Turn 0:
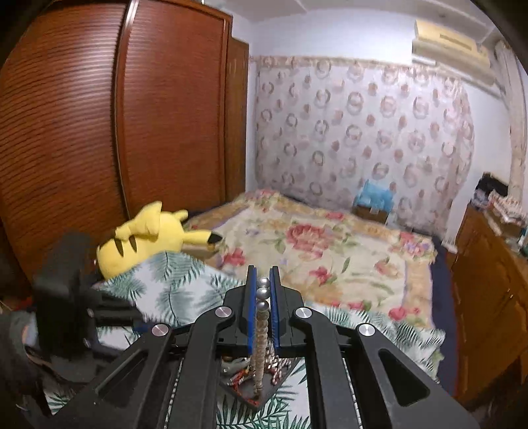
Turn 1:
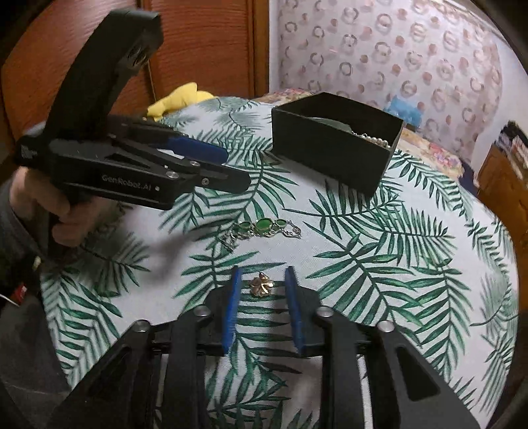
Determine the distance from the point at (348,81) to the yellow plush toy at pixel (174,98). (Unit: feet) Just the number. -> 6
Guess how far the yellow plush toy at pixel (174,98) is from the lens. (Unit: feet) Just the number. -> 2
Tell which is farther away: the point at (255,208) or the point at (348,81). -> point at (348,81)
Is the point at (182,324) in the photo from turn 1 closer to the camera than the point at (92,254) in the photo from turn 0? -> Yes.
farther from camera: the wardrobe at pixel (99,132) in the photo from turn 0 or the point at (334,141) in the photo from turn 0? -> point at (334,141) in the photo from turn 0
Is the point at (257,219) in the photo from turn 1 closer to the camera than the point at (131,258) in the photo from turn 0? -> Yes.
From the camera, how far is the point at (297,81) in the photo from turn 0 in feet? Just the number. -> 6
